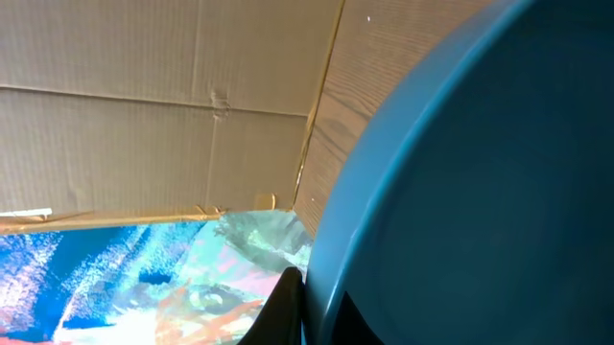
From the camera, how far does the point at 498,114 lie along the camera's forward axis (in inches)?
4.57

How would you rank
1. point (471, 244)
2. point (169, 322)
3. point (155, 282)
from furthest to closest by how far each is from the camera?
point (169, 322) → point (155, 282) → point (471, 244)

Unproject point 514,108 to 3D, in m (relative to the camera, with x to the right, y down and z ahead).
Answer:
(0.078, -0.024, 0.117)

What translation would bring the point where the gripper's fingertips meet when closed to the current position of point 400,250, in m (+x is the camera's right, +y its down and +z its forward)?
(0.037, -0.003, 0.029)

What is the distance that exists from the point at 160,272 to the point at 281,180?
11.98 inches

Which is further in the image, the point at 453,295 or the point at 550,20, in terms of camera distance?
the point at 453,295

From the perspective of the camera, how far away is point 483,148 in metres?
0.122

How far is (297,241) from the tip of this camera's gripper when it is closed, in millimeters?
671

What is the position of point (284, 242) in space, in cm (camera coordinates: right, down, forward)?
(-5.8, 16.5, 73.4)

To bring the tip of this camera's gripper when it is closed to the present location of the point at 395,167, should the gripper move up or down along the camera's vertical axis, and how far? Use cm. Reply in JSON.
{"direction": "up", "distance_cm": 3.5}

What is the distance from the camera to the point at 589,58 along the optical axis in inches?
4.38

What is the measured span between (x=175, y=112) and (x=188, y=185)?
135 mm

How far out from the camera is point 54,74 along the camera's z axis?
1.312ft

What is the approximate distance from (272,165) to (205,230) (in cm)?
18.8

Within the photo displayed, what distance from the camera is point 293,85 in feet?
1.827

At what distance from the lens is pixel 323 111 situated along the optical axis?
22.62 inches

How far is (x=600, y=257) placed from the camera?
166 mm

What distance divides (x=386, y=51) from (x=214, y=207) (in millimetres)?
408

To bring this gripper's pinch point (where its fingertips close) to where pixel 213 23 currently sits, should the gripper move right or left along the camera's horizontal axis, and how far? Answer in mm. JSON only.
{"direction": "left", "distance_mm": 140}

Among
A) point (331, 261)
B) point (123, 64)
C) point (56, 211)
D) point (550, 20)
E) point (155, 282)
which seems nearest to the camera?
point (331, 261)

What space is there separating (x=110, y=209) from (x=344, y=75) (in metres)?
0.447

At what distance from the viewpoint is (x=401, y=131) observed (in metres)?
0.066

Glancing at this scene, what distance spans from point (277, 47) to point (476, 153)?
45.6 cm

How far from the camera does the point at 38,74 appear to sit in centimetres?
39.4

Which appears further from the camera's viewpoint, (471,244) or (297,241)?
(297,241)

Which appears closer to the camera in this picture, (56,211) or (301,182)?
(56,211)

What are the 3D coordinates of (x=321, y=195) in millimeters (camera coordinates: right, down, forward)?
(23, 42, 573)
